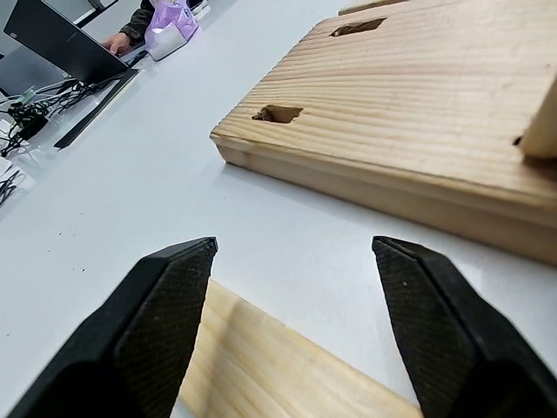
Is it the point at (191, 333) or the point at (18, 180) that's closer to the camera?
Answer: point at (191, 333)
How much distance separates the camera from the point at (343, 154) in cm? Roughly is fine.
Answer: 12
How far is the point at (310, 97) from the point at (537, 30) in cm? Roughly is fine.
Answer: 11
I'd like to know how much farther the point at (537, 30) is than the point at (182, 358) from where the camera is. Measure in cm. Roughly is fine.
Answer: 3
What's the camera's distance to the point at (406, 266) in cm? Roughly is fine.
Answer: 7
is the camera less than 8 cm away from the point at (310, 97)
Reply YES or NO.
Answer: NO
